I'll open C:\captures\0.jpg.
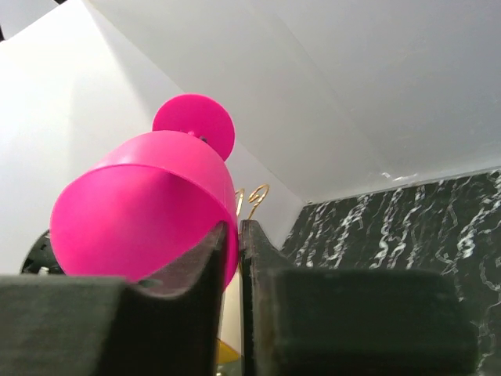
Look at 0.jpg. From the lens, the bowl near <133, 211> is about 6.8 inches away.
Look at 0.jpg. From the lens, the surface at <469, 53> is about 19.7 inches away.
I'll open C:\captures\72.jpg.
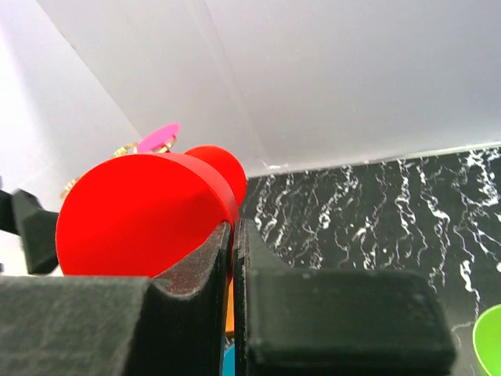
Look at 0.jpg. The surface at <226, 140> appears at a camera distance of 11.3 inches.
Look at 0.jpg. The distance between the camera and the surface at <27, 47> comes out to 30.5 inches.
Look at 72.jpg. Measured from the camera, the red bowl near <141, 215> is 5.2 inches away.
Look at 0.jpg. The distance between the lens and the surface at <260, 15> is 25.7 inches.
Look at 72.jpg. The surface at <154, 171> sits 5.1 inches from the camera.
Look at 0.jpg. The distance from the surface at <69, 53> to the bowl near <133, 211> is 33.9 inches.
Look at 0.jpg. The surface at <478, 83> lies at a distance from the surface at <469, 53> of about 2.2 inches.
